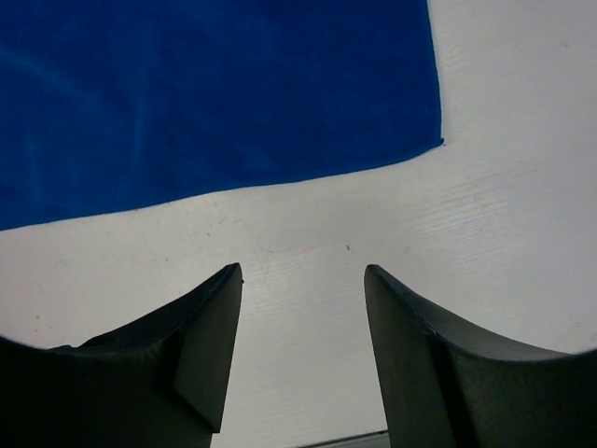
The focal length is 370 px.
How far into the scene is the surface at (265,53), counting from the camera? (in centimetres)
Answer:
That's 25.9 cm.
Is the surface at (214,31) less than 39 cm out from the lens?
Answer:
Yes.
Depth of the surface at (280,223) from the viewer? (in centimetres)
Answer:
It's roughly 28.6 cm from the lens.
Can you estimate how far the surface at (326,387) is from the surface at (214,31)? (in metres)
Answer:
0.294 m
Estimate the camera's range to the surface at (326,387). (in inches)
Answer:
12.3 in from the camera.
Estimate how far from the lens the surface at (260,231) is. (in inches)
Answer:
Maybe 11.4 in.
